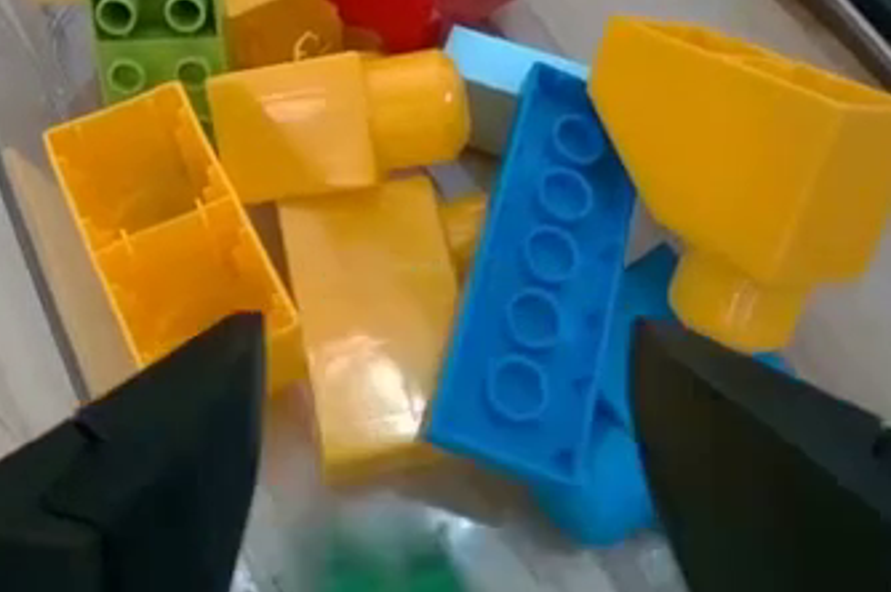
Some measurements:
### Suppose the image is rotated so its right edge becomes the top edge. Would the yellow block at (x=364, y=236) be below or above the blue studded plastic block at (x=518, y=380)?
Below

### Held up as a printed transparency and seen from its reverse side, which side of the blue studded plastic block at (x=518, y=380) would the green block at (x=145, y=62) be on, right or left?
Right

